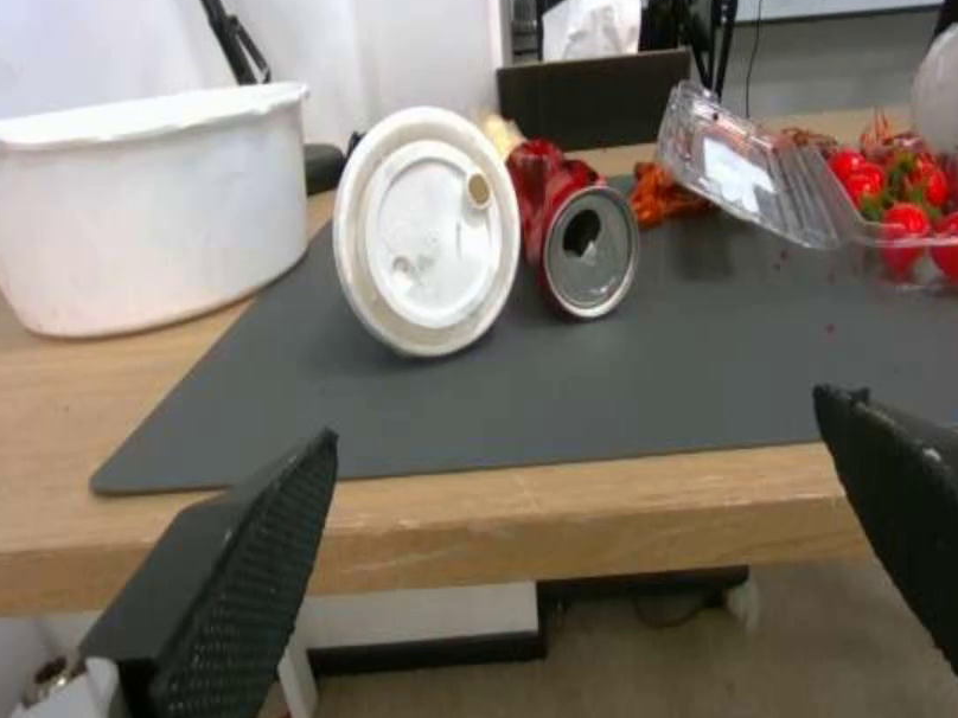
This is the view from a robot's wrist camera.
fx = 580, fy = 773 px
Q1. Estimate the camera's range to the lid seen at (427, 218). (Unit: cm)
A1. 26.6 cm.

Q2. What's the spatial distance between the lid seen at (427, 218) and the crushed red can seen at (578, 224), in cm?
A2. roughly 8.1 cm

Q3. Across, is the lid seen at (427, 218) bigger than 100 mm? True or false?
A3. false

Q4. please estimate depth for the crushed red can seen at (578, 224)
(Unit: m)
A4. Looks like 0.300 m.

